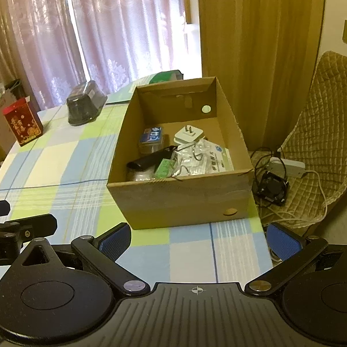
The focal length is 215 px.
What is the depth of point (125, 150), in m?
0.397
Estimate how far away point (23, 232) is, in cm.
11.7
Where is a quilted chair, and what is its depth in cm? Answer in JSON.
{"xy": [338, 135], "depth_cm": 60.5}
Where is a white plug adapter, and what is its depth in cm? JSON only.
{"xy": [189, 135], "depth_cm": 50.8}
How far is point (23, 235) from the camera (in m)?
0.116
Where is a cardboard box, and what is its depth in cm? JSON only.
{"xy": [180, 195], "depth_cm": 31.1}
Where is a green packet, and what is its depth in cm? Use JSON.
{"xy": [163, 169], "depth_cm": 40.1}
